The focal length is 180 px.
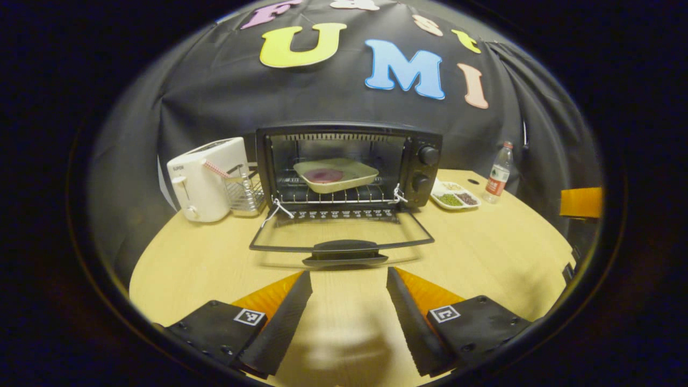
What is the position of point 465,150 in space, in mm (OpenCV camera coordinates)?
(606, -262, 679)

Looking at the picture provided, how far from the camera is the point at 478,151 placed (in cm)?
68.5

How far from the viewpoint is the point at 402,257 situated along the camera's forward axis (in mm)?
271

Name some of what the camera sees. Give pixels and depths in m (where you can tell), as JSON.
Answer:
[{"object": "wire basket", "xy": [244, 188]}, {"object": "pale square dish", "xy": [334, 176], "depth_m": 0.369}, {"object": "water bottle", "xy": [497, 173]}, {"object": "white toaster", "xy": [201, 169], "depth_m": 0.259}, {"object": "black electric oven", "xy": [424, 161], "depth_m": 0.309}]

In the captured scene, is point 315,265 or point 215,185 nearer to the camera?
point 315,265

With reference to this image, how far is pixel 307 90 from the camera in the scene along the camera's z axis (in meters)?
0.500

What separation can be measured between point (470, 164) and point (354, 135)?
0.786 m

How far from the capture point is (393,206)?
1.258ft

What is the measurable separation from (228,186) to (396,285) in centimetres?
39.1

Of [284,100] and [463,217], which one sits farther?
[284,100]

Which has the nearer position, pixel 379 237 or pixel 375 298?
pixel 375 298

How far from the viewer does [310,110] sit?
0.542m

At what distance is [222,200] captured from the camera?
334 mm

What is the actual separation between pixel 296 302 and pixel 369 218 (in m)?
0.296

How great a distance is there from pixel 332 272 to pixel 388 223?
0.181 meters

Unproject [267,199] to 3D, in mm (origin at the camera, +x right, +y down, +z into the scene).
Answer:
(-166, 7, 348)

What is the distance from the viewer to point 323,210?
14.39 inches

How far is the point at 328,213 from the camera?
0.371m
